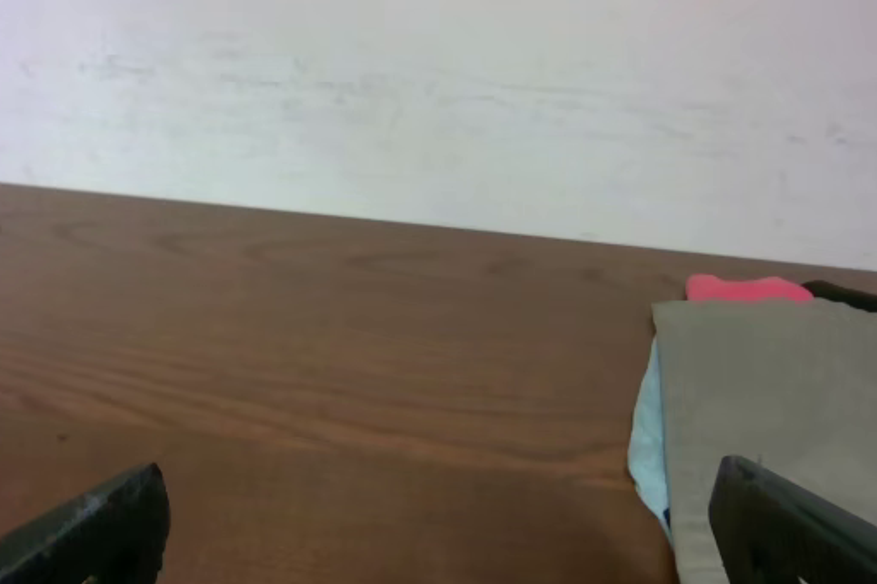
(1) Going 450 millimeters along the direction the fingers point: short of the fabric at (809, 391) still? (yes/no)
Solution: No.
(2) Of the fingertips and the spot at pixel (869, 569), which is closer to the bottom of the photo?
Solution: The spot at pixel (869, 569).
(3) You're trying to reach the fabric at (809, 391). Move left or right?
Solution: Right.
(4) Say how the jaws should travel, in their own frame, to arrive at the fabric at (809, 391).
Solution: 248 millimeters right, 134 millimeters down, 240 millimeters forward.
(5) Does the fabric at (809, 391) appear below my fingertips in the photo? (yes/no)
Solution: No.
